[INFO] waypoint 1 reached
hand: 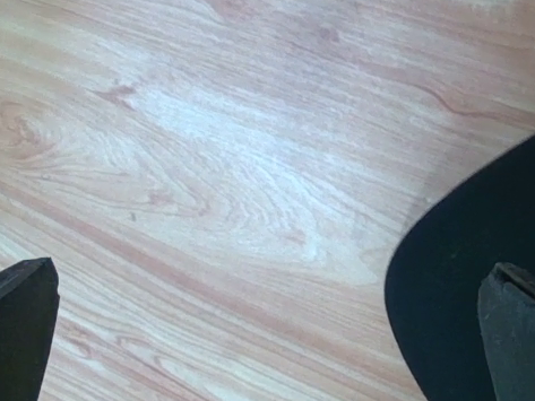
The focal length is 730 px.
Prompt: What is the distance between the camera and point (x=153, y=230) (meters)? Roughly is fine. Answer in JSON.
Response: {"value_m": 0.36}

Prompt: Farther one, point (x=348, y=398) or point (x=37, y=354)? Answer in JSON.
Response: {"value": "point (x=348, y=398)"}

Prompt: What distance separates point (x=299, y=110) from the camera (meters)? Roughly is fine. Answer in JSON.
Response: {"value_m": 0.31}

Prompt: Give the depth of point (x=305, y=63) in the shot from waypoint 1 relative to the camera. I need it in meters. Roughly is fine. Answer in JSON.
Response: {"value_m": 0.31}

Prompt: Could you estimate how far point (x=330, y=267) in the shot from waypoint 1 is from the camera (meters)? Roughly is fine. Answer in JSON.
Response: {"value_m": 0.33}

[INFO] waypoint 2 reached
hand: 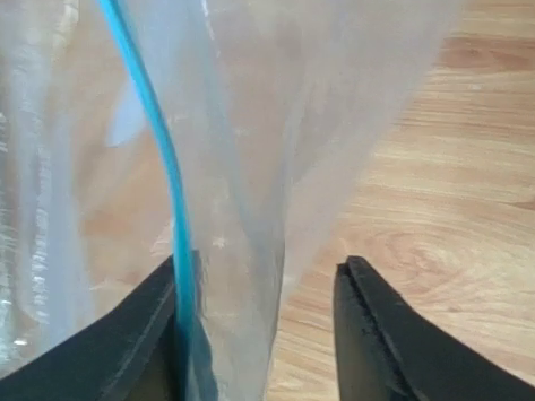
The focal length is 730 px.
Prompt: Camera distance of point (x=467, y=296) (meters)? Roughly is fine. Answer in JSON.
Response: {"value_m": 0.35}

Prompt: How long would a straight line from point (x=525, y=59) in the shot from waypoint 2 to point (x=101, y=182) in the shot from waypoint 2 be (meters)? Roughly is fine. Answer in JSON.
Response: {"value_m": 0.27}

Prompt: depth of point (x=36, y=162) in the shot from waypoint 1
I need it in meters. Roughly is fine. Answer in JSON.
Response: {"value_m": 0.39}

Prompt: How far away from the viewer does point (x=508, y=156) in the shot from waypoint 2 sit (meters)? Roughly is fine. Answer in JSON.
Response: {"value_m": 0.33}

